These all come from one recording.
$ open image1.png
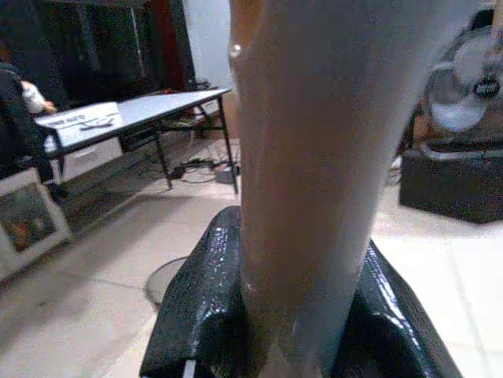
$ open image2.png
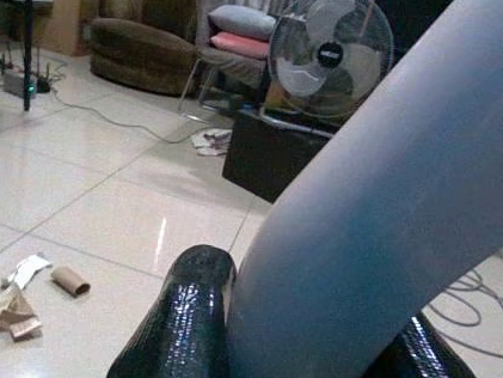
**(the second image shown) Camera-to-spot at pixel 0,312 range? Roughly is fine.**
Around 907 millimeters

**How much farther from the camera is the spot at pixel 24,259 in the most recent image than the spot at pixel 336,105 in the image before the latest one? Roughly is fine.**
1072 millimeters

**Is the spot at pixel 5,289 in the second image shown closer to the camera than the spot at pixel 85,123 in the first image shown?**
Yep

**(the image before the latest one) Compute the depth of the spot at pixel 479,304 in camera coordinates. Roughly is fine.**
Around 981 millimeters

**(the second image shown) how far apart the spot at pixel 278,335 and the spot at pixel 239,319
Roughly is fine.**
Around 8 millimeters

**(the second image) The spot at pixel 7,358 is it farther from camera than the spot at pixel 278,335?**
Yep

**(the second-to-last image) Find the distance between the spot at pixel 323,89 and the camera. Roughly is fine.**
Around 54 millimeters

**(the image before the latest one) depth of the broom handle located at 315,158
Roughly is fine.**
Around 59 millimeters

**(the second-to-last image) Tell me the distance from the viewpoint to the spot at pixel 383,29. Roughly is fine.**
Around 50 millimeters

